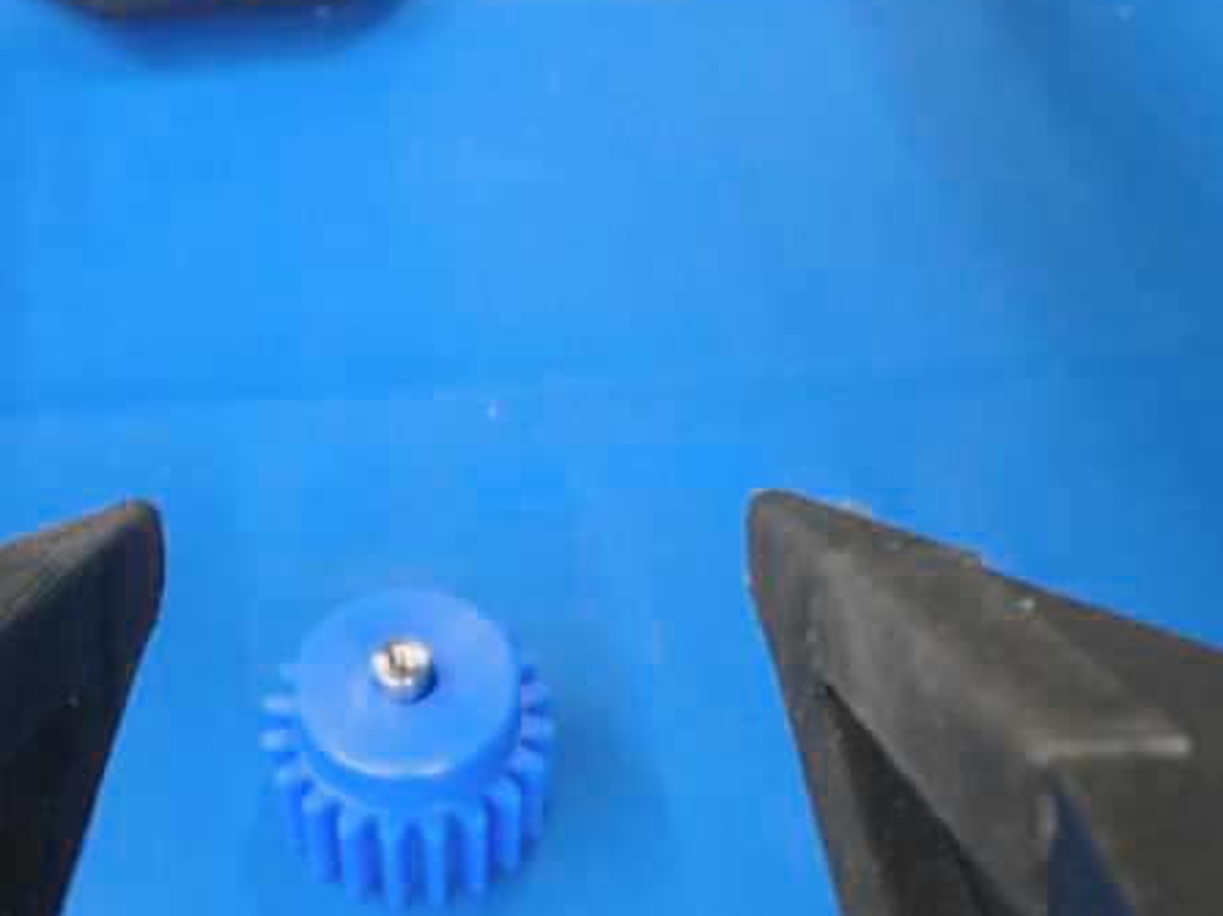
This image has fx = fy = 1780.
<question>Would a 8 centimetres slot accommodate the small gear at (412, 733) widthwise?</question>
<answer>yes</answer>
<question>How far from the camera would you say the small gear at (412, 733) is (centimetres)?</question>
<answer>37.1</answer>
